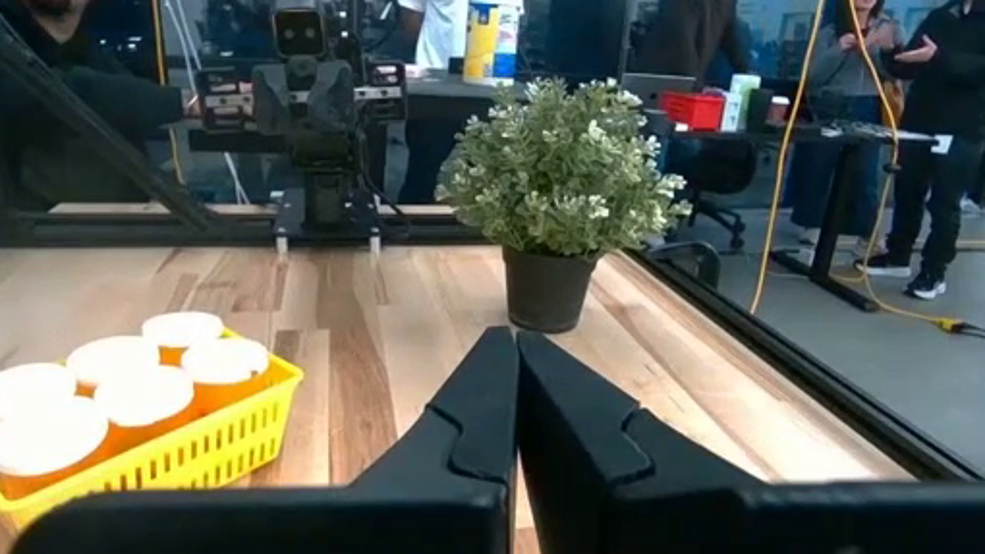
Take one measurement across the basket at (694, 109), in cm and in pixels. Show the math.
True span: about 20.8 cm
Opposite edges: (667, 111), (721, 111)
Span in the image = 721 - 667 = 54 px
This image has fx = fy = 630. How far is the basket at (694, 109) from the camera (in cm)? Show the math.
Distance from the camera = focal length * true span / span in the image = 630 * 20.8 / 54 = 242.7 cm
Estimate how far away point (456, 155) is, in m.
0.55
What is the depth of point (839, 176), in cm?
283.9
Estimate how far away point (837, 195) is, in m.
2.88
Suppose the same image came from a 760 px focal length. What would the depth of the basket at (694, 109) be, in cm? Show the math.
Distance from the camera = focal length * true span / span in the image = 760 * 20.8 / 54 = 292.7 cm
